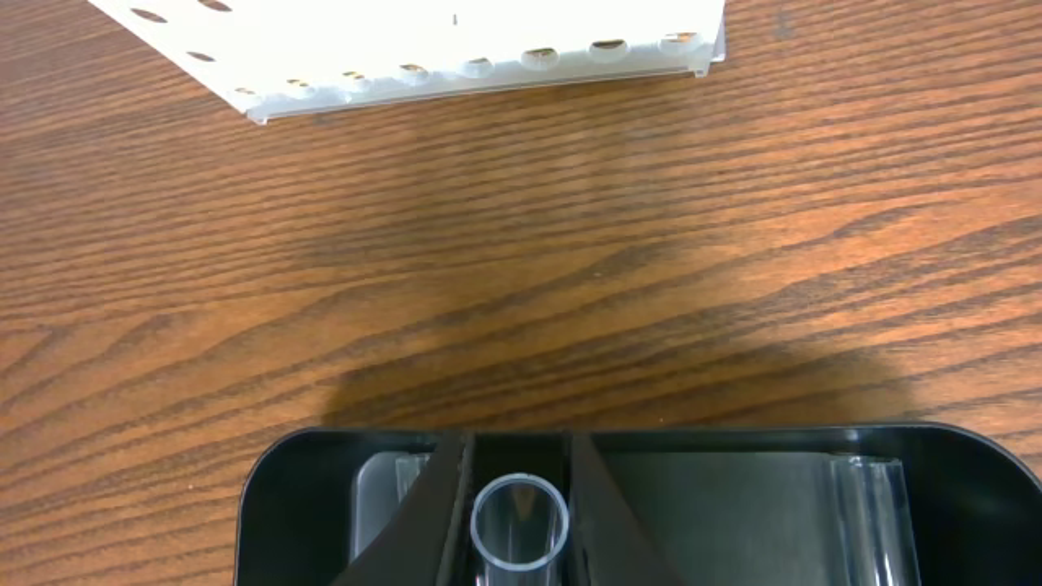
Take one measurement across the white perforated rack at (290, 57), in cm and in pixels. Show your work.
Physical size ≈ 18.4 cm
Opposite edges: (175, 61), (710, 61)
Apparent size = 710 - 175 = 535 px
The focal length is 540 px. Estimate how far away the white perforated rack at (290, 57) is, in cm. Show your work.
Distance from the camera = focal length · physical size / apparent size = 540 · 18.4 / 535 = 18.6 cm
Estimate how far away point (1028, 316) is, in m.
0.153
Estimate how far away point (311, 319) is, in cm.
19.9
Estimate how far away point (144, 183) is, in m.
0.229
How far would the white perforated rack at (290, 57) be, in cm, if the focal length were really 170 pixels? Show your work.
Distance from the camera = focal length · physical size / apparent size = 170 · 18.4 / 535 = 5.8 cm
